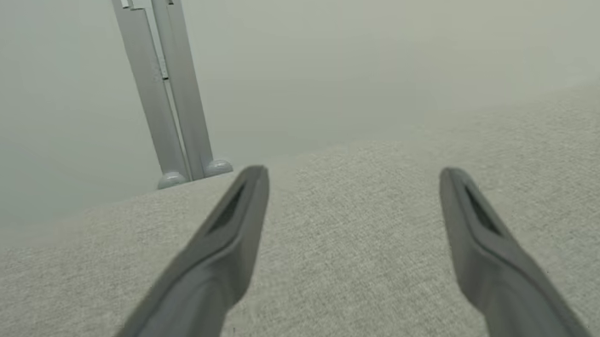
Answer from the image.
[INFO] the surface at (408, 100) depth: 74.6 cm
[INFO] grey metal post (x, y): (140, 25)
